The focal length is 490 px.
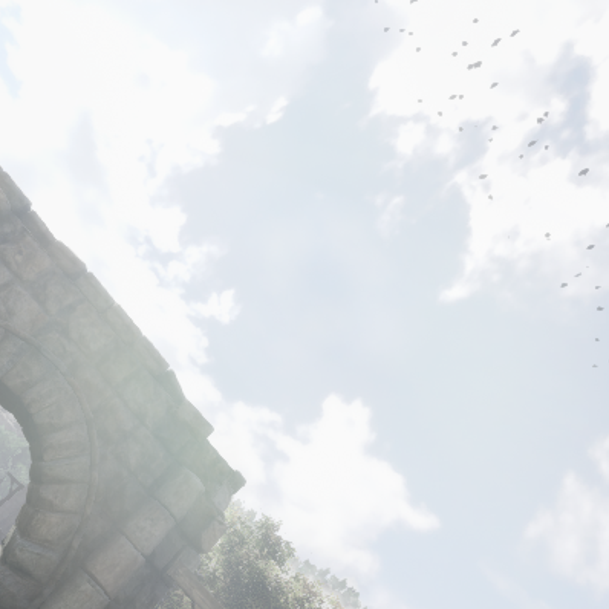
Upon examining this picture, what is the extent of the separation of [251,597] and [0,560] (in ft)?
35.0

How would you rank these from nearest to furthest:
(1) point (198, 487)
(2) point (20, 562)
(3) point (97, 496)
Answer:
1. (2) point (20, 562)
2. (3) point (97, 496)
3. (1) point (198, 487)

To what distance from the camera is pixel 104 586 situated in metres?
7.12

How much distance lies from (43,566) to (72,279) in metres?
4.24

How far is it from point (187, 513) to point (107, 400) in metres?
2.24

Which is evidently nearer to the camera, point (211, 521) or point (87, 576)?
point (87, 576)

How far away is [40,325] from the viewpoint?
7878 mm

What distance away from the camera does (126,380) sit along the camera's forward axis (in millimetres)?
8307

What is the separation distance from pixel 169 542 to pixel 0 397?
381cm

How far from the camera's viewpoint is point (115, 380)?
8.22m

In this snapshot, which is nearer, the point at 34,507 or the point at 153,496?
the point at 34,507

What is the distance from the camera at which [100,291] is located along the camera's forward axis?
8433mm

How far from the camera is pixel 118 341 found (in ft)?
27.6

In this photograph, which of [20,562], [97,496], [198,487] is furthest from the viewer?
[198,487]

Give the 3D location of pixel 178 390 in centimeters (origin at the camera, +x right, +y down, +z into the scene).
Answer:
(-224, 151, 883)

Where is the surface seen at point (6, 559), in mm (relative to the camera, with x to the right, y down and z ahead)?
(-4003, 3402, 6900)

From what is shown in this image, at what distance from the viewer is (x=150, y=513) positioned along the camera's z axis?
7.75 m

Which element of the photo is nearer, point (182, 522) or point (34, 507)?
point (34, 507)

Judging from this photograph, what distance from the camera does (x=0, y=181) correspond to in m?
8.13

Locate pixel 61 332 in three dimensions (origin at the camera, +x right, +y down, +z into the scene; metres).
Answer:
(-3.89, 0.43, 8.00)

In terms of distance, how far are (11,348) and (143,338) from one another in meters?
1.91

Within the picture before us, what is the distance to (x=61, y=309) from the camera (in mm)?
8093

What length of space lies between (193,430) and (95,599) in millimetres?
2620
